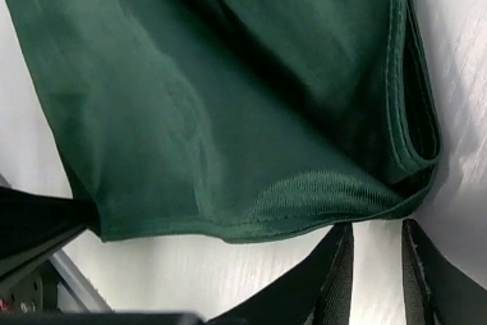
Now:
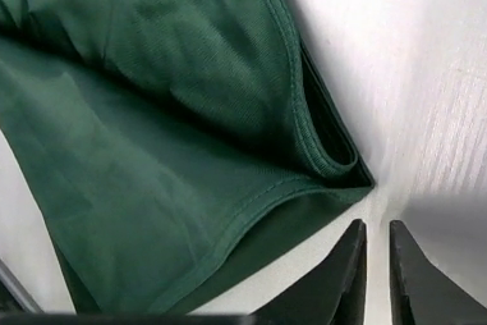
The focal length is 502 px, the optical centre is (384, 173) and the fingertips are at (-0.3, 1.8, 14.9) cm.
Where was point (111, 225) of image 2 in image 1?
[107, 117]
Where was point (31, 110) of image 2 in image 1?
out of view
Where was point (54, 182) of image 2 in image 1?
[47, 49]
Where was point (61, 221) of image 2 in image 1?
[51, 92]
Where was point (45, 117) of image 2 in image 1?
out of view
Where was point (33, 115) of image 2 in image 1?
out of view
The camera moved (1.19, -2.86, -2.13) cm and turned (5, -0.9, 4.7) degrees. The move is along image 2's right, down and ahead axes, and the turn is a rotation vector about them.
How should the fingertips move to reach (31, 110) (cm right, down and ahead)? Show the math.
In image 1: out of view, so can't triangulate
Depth ≈ 28.3 cm
Right of the camera ≈ -20.2 cm
Down from the camera ≈ -3.6 cm
Offset = (right, down, depth) - fingertips = (-20.2, -3.6, 28.3) - (-0.3, 1.8, 14.9) = (-19.9, -5.4, 13.4) cm
Between the fingers? no
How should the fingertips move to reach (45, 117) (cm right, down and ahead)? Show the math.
In image 1: out of view, so can't triangulate
Depth ≈ 27.5 cm
Right of the camera ≈ -18.8 cm
Down from the camera ≈ -3.1 cm
Offset = (right, down, depth) - fingertips = (-18.8, -3.1, 27.5) - (-0.3, 1.8, 14.9) = (-18.5, -4.9, 12.6) cm
Between the fingers? no
